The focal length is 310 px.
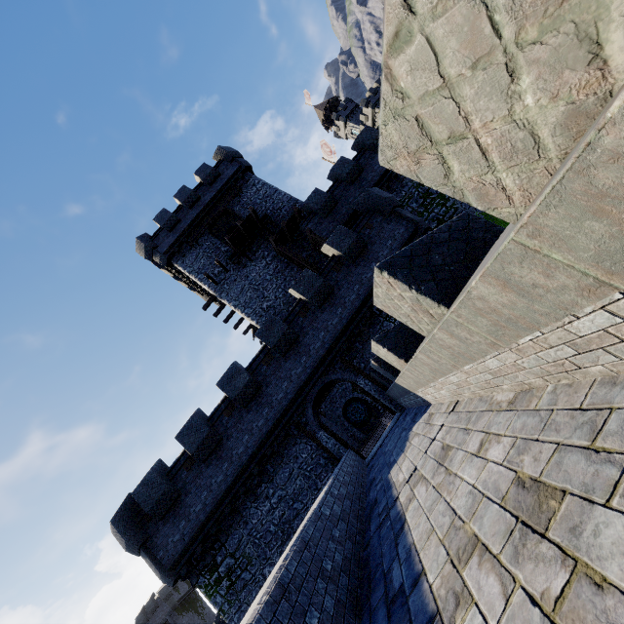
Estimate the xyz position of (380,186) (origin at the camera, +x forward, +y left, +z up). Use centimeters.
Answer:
(2083, -459, 836)

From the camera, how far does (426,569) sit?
2.76 meters

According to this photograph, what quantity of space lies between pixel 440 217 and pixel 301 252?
954 cm

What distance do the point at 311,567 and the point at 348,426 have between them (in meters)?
28.8

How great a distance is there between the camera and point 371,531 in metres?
5.49

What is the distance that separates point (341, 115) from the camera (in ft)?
239

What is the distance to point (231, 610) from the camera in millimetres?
12984

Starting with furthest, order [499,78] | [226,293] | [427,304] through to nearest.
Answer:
1. [226,293]
2. [427,304]
3. [499,78]

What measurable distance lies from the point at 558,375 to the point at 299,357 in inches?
516

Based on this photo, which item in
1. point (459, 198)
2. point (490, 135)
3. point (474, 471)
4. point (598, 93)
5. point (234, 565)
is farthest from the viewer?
point (234, 565)

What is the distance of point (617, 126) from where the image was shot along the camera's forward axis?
95 cm

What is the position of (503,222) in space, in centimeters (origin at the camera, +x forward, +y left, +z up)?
(1314, -807, 376)

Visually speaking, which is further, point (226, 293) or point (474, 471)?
point (226, 293)

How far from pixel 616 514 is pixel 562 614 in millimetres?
507

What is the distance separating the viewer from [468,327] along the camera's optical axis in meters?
2.81

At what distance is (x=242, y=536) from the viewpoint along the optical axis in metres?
13.8

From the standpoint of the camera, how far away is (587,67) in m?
1.10

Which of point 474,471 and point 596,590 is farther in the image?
point 474,471

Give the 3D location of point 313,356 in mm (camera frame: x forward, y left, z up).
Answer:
(15188, -71, -2159)

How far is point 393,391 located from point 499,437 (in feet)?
27.0

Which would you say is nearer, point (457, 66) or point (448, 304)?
point (457, 66)

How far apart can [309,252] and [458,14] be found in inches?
858

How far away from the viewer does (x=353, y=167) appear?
2102cm
